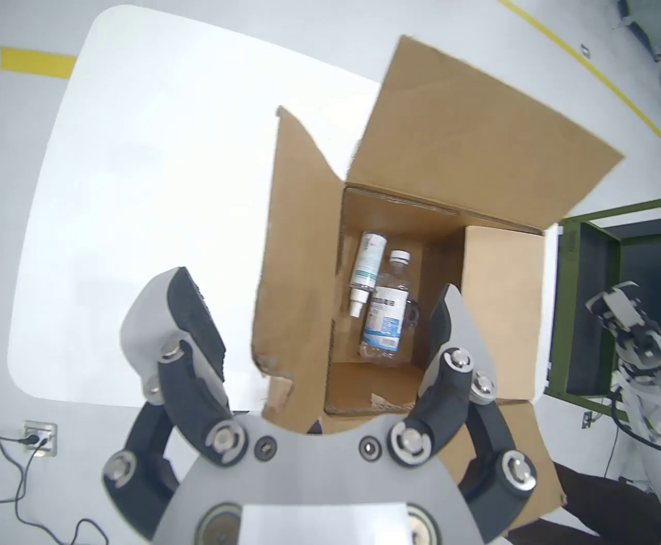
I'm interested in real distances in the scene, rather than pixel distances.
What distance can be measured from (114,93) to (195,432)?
18.90 inches

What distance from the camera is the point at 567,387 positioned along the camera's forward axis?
0.816 meters

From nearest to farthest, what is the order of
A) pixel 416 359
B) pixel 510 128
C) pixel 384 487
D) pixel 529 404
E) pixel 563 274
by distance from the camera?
pixel 384 487 < pixel 510 128 < pixel 529 404 < pixel 416 359 < pixel 563 274

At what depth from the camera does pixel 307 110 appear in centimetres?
40.6

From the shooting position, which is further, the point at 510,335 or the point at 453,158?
the point at 510,335

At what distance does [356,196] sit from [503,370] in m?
0.298

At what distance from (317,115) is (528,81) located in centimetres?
118.9

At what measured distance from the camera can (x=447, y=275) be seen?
380 mm

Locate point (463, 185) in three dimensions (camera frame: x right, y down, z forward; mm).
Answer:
(149, -95, 255)

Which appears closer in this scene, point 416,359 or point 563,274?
point 416,359

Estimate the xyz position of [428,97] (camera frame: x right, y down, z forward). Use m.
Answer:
(0.086, -0.142, 0.191)

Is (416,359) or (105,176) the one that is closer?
(105,176)

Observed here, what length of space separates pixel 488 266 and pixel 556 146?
0.150m

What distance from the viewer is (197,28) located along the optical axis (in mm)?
360

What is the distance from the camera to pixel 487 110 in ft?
0.652

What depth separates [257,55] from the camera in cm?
38.6

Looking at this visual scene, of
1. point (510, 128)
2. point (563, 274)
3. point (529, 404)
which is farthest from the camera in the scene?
point (563, 274)

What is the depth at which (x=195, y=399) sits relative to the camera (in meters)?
0.065

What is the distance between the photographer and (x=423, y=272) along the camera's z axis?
0.447 meters

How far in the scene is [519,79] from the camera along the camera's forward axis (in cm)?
94.4

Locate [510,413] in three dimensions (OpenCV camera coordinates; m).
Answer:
(0.239, 0.175, 0.296)

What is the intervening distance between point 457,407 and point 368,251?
329 mm

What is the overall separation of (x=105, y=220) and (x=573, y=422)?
2507 millimetres
